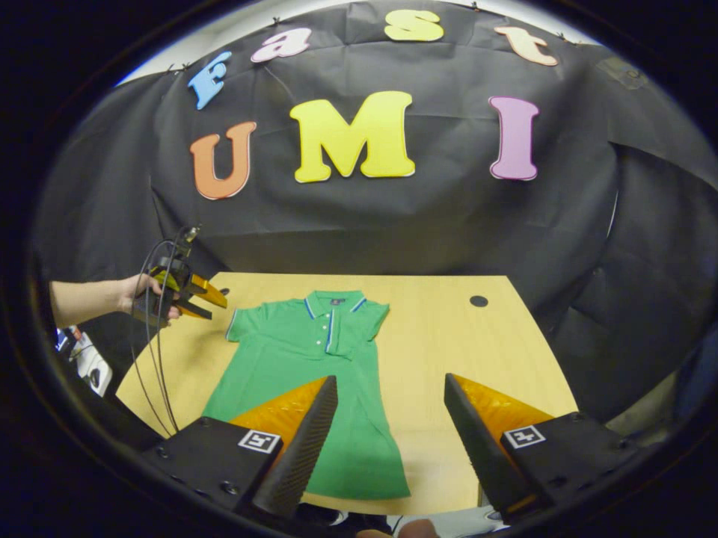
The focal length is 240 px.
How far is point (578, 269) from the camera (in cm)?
65.1
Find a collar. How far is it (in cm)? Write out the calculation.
Location: (318, 300)
Endpoints: (306, 305), (364, 296)
Apparent size = √((364 - 306)² + (305 - 296)²) = 59 px
Actual size ≈ 16.6 cm
Depth = focal length · actual size / apparent size = 240 · 16.6 / 59 = 67.5 cm
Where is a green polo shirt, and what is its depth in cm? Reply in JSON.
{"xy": [305, 337], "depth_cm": 53.8}
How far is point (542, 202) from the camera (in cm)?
57.4
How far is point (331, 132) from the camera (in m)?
0.55
